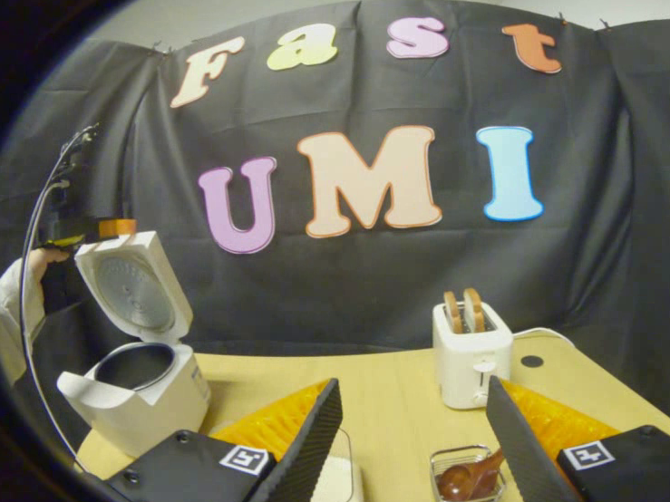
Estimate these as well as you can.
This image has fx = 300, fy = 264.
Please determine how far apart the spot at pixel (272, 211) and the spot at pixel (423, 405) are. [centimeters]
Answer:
65.6cm.
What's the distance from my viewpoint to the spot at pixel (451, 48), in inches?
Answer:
25.5in.
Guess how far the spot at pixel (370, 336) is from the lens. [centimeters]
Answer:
82.3cm.
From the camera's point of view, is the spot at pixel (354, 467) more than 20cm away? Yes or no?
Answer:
Yes.
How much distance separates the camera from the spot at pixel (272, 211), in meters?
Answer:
0.802m.
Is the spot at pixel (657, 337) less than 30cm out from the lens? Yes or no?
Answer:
No.
